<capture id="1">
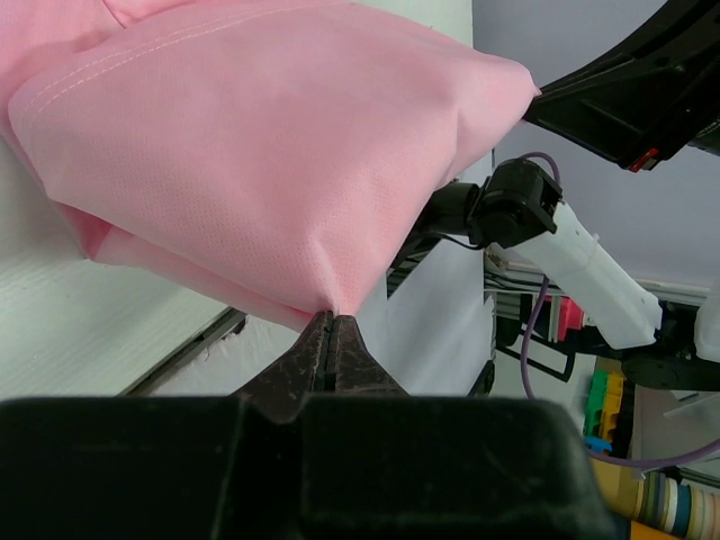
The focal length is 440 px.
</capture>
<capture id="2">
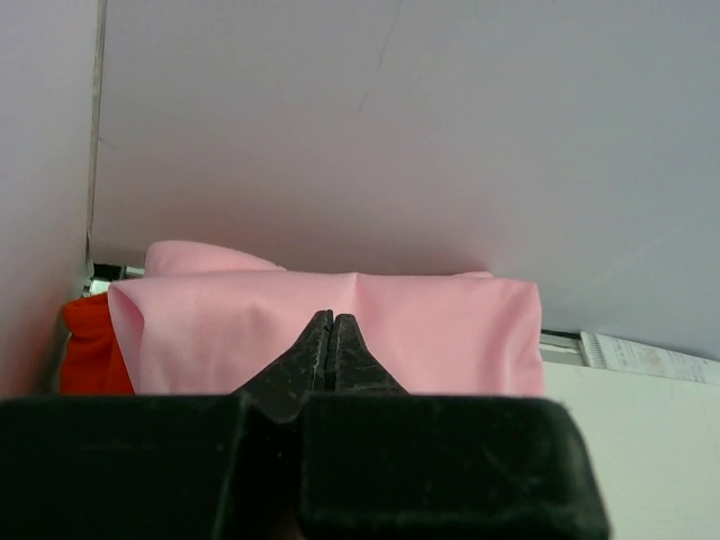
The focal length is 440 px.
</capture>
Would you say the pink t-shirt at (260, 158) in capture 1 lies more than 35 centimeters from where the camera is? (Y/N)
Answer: N
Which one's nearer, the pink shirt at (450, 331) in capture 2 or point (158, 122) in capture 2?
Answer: point (158, 122) in capture 2
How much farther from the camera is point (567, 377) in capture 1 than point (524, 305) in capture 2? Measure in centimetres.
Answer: 162.7
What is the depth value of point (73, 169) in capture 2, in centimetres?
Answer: 18.0
